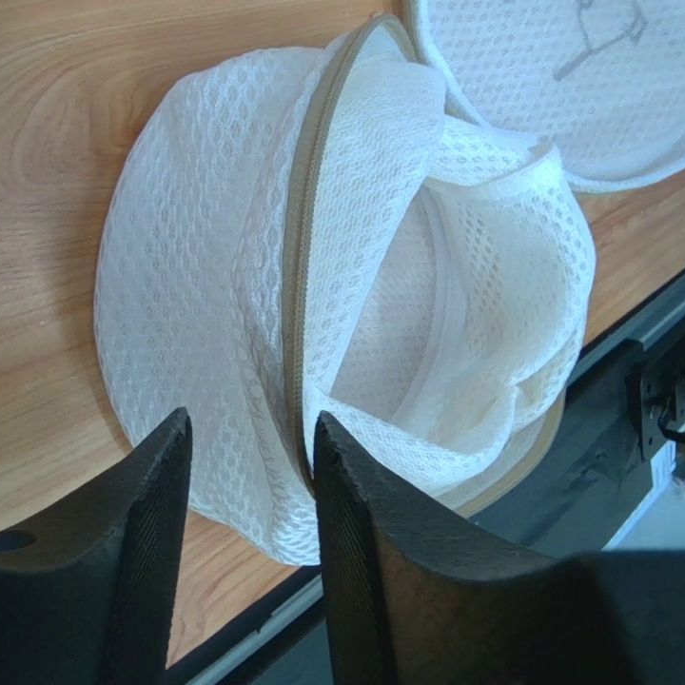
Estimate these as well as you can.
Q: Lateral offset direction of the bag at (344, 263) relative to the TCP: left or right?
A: right
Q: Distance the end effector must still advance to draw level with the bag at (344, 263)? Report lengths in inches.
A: 1.2 inches
